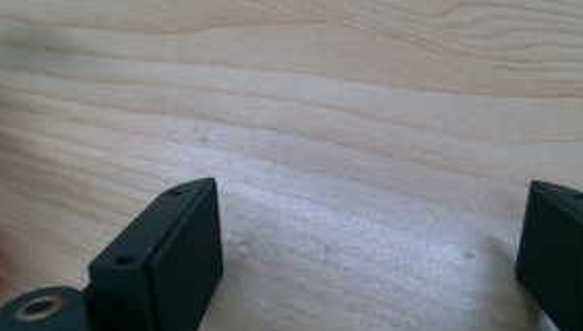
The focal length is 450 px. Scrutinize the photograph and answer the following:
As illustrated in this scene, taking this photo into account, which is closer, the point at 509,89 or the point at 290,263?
the point at 290,263

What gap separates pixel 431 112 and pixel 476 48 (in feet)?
0.098

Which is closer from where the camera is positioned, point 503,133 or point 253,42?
point 503,133

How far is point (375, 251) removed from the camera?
10.3 cm

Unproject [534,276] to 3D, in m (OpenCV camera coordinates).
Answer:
(0.050, 0.023, 0.087)

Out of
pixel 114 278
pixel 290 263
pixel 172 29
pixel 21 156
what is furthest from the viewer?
pixel 172 29

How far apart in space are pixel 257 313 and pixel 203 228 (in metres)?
0.026

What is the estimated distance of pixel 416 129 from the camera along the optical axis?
120 millimetres

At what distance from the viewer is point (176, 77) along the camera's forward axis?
13.6 cm

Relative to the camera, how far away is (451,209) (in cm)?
10.7

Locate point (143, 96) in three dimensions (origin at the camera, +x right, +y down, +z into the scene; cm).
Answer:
(-4.1, -1.9, 13.3)

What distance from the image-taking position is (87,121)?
13.0 centimetres

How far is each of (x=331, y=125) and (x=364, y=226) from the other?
0.102ft

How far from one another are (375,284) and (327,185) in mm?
28

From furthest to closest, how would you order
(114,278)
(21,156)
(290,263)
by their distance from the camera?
(21,156) → (290,263) → (114,278)

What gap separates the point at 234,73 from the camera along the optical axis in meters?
0.135

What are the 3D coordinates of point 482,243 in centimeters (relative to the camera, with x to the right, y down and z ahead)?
(4.5, 1.8, 10.1)

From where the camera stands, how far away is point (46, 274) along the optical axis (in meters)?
0.106

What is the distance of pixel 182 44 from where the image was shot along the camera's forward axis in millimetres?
143

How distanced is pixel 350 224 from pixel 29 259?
0.075 m

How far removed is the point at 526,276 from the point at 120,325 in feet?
0.264

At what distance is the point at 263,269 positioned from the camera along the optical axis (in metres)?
0.103

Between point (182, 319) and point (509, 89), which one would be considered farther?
point (509, 89)
